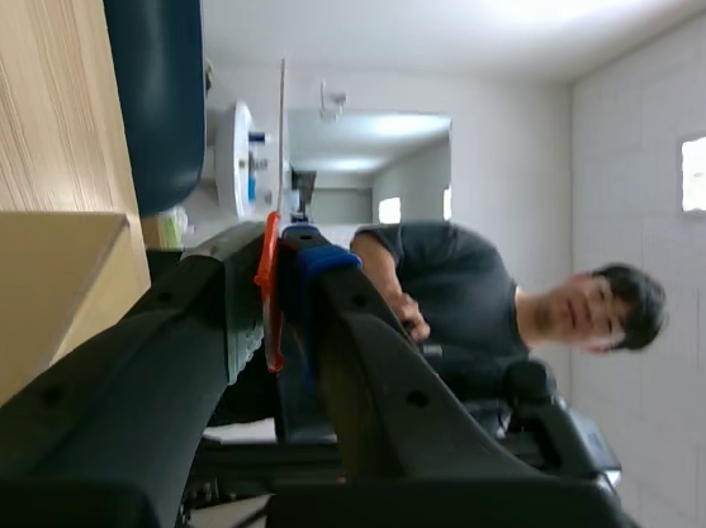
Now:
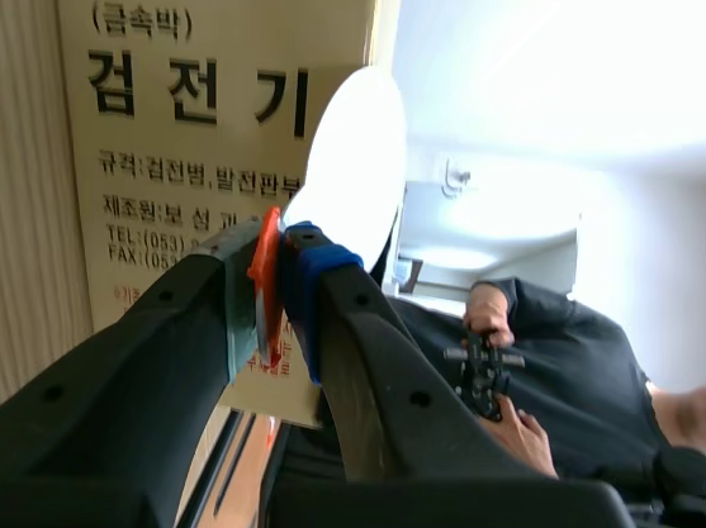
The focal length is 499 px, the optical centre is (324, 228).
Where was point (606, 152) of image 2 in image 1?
[468, 60]
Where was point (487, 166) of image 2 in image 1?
[358, 83]
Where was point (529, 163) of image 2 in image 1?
[399, 77]
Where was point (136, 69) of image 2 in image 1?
out of view
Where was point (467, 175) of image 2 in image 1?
[342, 96]
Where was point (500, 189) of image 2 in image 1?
[374, 105]
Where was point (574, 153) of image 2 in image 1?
[440, 63]
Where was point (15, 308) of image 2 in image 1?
out of view
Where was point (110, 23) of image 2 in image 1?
out of view
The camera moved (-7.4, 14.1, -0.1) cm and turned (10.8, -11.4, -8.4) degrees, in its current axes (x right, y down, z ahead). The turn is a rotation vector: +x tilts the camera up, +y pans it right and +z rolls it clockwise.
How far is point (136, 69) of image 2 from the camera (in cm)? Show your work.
Same point in image 1: out of view, so can't triangulate
Depth ≈ 15.6 cm
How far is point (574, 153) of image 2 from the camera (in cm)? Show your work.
Same point in image 1: (440, 63)
Lens distortion: small
With the camera's turn undone = (440, 63) rotated by (-10.8, 11.4, 8.4) degrees = (561, 181)
Shift in y = 181 - 153 = 28 px
Pixels from centre = 181 - 228 = -47 px
Depth = (focal length * move down - pixels from centre * move ahead) / shift = (499 * 14.1 - (-47) * (-0.1)) / 28 = (7035.9 - 4.7) / 28 = 7031.2 / 28 = 251.1 cm
